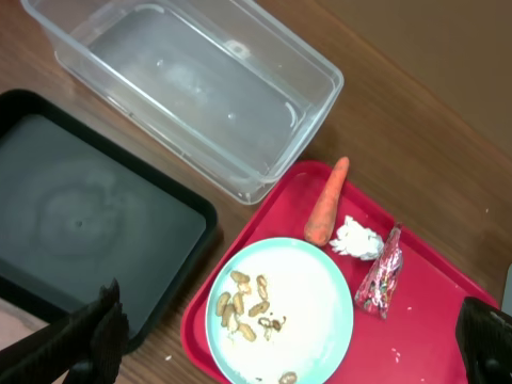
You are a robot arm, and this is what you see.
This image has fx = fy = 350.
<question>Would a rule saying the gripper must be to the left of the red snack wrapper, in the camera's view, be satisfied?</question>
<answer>yes</answer>
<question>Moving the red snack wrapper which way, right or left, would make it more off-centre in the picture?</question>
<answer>right</answer>
